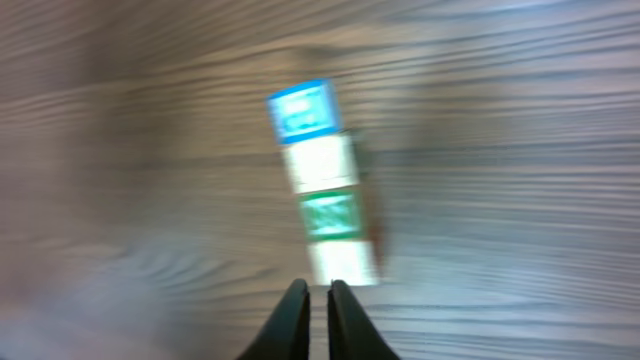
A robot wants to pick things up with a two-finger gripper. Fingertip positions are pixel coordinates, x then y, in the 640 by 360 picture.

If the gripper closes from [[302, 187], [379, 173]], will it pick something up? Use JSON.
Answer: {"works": true}

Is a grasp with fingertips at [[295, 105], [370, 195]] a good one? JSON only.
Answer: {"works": false, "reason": "too_narrow"}

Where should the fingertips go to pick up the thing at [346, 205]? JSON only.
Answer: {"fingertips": [[289, 187], [396, 177]]}

